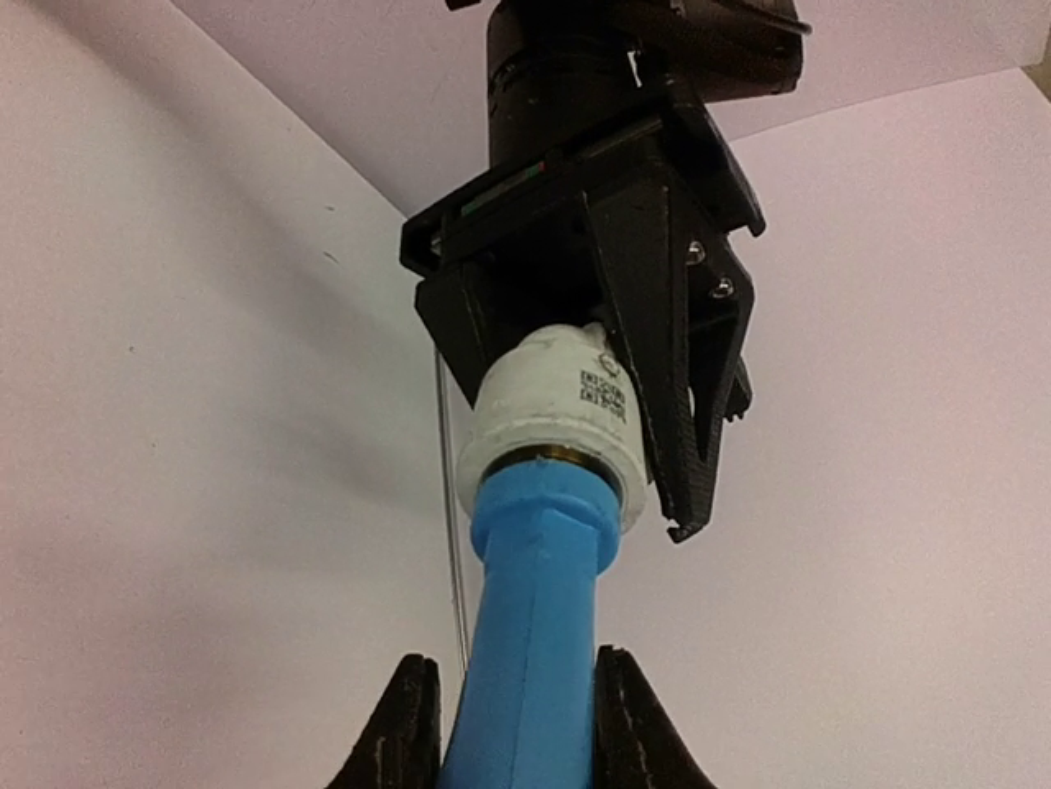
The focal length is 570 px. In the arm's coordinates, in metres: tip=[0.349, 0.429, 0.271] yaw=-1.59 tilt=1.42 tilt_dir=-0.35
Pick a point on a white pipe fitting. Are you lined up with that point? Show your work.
White pipe fitting: pixel (550, 403)
Going straight down, the gripper lands at: (24, 668)
Offset right in the image ≈ -0.023 m (measured in the arm's xy plane; from this camera angle, the point appears right of the landing spot)
Offset up in the image ≈ 0.042 m
Image right, in the arm's axes = (cos(yaw), sin(yaw)) = (cos(-1.59), sin(-1.59)) = (-0.019, -1.000)
Image up, in the arm's axes = (-sin(yaw), cos(yaw)) = (1.000, -0.019)
Move = offset right × image right + offset up × image up = -0.023 × (-0.019, -1.000) + 0.042 × (1.000, -0.019) = (0.042, 0.022) m
Target = tip + move = (0.349, 0.429) + (0.042, 0.022) = (0.391, 0.451) m
Distance to move = √(0.042² + 0.022²) = 0.047 m
Lined up (within 0.02 m)? 0.047 ≥ 0.02, so no
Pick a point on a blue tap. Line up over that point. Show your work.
Blue tap: pixel (534, 658)
Going straight down, the gripper lands at: (24, 668)
Offset right in the image ≈ -0.025 m (measured in the arm's xy plane; from this camera angle, the point appears right of the landing spot)
Offset up in the image ≈ -0.004 m
Image right, in the arm's axes = (cos(yaw), sin(yaw)) = (cos(-1.59), sin(-1.59)) = (-0.019, -1.000)
Image up, in the arm's axes = (-sin(yaw), cos(yaw)) = (1.000, -0.019)
Move = offset right × image right + offset up × image up = -0.025 × (-0.019, -1.000) + (-0.004) × (1.000, -0.019) = (-0.004, 0.025) m
Target = tip + move = (0.349, 0.429) + (-0.004, 0.025) = (0.345, 0.454) m
Distance to move = √((-0.004)² + 0.025²) = 0.025 m
Already lined up (within 0.02 m)? 0.025 ≥ 0.02, so no
